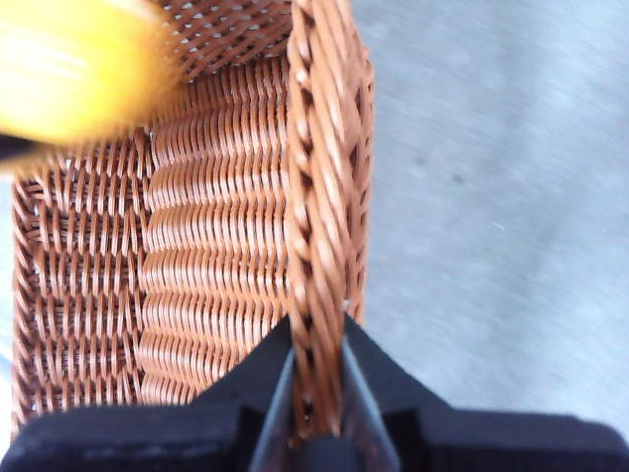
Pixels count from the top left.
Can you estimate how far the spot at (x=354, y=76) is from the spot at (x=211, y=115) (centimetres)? 13
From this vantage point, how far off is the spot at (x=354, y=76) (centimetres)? 13
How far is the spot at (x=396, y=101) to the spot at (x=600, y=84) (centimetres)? 11
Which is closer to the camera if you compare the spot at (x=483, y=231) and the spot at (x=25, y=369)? spot at (x=25, y=369)
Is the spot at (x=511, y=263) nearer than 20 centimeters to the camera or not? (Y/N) N
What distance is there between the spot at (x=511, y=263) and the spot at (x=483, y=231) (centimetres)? 2
